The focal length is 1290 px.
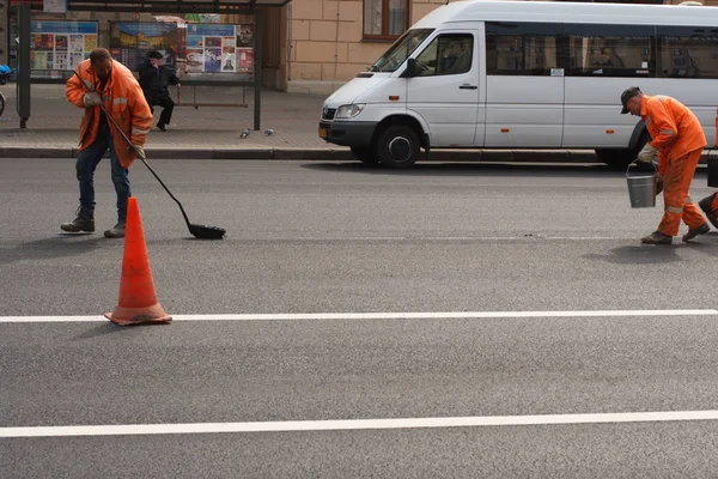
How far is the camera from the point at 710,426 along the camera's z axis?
5.64 m

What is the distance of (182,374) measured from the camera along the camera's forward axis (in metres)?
6.36

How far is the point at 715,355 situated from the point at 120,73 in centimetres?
571

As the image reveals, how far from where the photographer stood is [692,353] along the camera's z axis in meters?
6.97

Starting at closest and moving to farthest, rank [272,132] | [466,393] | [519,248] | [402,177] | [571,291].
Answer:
[466,393] < [571,291] < [519,248] < [402,177] < [272,132]

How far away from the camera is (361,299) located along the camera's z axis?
837cm

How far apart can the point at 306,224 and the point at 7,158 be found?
7.91m

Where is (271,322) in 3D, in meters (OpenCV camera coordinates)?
(-0.52, 0.49, 7.61)

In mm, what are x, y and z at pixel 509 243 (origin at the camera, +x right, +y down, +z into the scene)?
(1282, 36, 11000)

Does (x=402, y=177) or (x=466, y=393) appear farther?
(x=402, y=177)

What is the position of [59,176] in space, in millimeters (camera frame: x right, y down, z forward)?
(-3642, -763, 15648)

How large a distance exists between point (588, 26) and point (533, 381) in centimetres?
1325

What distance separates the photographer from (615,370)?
6582 mm

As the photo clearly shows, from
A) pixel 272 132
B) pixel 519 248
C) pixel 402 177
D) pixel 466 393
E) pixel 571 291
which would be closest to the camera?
pixel 466 393

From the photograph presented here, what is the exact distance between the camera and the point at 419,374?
6.45 m

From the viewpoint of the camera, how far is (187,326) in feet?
24.5

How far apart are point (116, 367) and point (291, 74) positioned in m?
26.0

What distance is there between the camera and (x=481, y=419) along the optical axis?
18.6 feet

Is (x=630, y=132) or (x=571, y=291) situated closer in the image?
(x=571, y=291)

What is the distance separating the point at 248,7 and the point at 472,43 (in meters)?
5.59

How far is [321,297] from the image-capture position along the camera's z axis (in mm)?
8430

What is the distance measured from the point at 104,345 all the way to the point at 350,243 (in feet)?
13.6

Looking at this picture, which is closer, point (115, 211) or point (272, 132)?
point (115, 211)
